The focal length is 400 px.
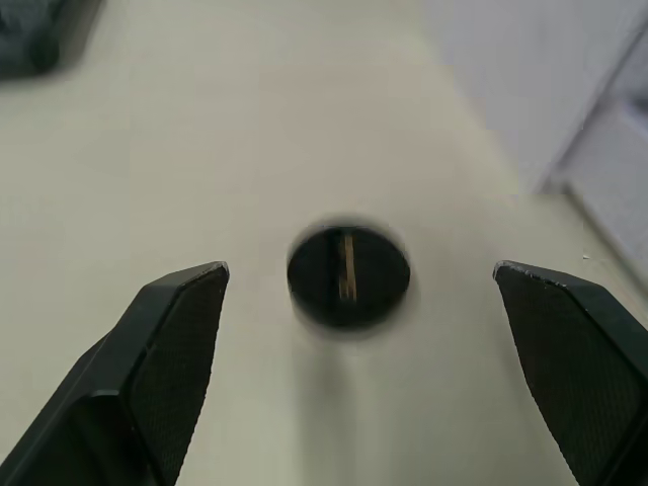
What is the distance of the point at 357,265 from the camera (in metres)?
0.180

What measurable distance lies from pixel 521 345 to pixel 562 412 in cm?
1.8

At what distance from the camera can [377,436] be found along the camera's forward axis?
155mm

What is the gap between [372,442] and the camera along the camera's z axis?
6.05 inches

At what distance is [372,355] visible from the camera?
0.177 meters

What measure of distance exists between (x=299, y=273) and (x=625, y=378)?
0.430 feet

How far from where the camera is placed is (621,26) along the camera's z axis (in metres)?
0.157

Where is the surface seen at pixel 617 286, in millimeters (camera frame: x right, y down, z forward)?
(148, 23, 199)

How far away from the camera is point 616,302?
7.0 centimetres

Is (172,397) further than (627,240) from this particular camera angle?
No

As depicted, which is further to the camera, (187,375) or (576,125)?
(576,125)

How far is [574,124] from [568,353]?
16.5cm

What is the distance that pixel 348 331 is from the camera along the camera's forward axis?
185 millimetres

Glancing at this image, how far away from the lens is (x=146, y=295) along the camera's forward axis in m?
0.073

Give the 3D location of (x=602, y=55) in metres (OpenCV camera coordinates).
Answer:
(0.120, -0.080, 0.169)

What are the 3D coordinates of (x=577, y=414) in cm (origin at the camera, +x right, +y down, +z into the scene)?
(4.5, 3.1, 6.9)

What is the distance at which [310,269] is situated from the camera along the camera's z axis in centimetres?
17.8

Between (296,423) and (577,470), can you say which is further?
(296,423)

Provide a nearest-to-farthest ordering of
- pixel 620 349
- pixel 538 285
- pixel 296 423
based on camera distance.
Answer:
pixel 620 349 → pixel 538 285 → pixel 296 423

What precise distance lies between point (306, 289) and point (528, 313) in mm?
100

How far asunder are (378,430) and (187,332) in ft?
0.361

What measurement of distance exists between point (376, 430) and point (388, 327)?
46 mm

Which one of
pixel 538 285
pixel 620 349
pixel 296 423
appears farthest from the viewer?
pixel 296 423
